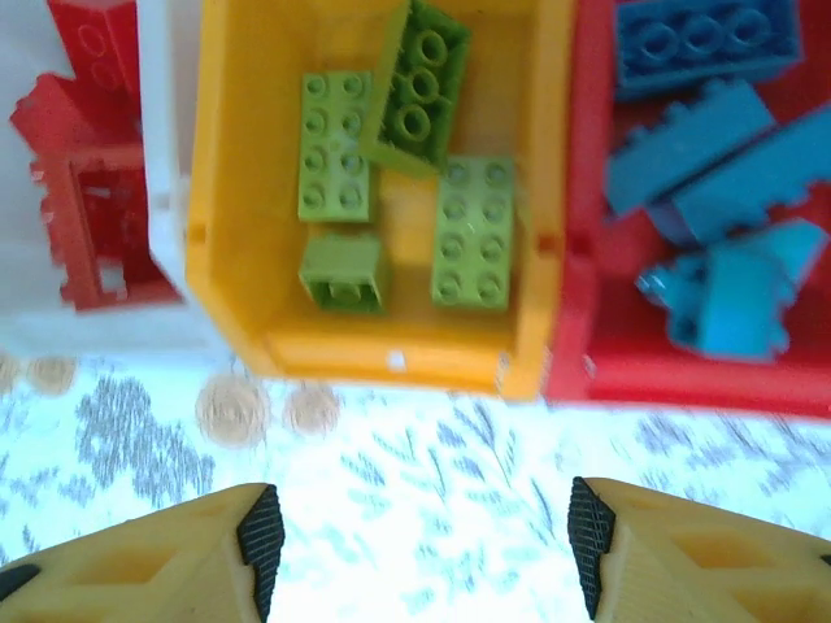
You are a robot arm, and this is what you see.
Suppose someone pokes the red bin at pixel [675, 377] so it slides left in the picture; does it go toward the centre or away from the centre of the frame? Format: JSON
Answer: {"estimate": "toward the centre"}
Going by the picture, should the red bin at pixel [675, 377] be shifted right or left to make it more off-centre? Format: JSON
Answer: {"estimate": "right"}
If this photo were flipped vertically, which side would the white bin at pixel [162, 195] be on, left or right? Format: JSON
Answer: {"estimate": "left"}
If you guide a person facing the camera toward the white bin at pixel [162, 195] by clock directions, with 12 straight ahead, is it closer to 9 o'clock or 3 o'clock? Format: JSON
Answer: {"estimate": "3 o'clock"}
